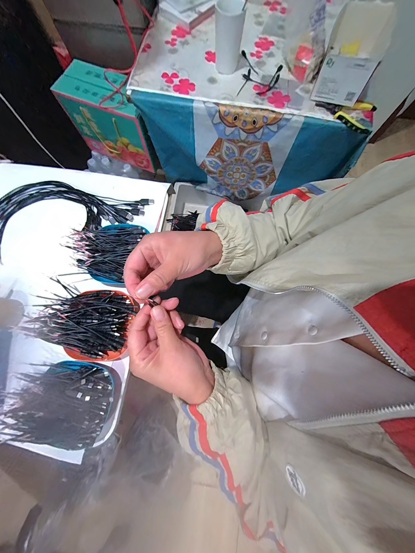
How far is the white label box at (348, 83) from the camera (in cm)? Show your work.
Opposite edges: (310, 99), (379, 61)
Actual size ~ 20.3 cm
Size in pixels = sqrt((379 - 310)**2 + (99 - 61)**2) = 79 px
Focal length ~ 190 px
Depth = focal length * actual size / size in pixels = 190 * 20.3 / 79 = 48.8 cm
